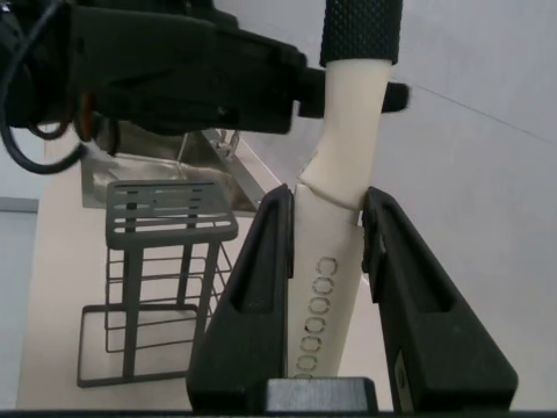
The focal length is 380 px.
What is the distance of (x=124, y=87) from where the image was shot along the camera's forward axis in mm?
171

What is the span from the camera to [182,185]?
43.2 centimetres

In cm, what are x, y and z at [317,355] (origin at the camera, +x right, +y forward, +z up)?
(1.4, 13.5, -5.3)

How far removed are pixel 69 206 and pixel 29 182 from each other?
3.747ft

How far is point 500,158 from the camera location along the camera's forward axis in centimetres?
55.2

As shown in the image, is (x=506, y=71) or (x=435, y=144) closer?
(x=506, y=71)

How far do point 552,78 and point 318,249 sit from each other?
1.806ft

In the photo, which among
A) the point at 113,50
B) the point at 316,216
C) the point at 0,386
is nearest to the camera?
the point at 316,216

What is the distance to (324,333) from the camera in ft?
0.43

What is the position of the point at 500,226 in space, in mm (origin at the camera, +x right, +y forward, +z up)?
(335, 548, -27)

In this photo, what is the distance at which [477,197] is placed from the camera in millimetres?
584

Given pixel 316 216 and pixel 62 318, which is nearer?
pixel 316 216

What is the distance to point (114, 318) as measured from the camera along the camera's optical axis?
0.49 meters

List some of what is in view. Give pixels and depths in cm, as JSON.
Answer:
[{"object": "blade", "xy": [322, 303], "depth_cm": 12.5}]

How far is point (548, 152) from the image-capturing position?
1.605 ft

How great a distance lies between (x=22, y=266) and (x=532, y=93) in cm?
161.5

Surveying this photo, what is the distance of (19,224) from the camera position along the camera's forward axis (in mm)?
1590

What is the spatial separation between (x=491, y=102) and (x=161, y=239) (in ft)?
1.73
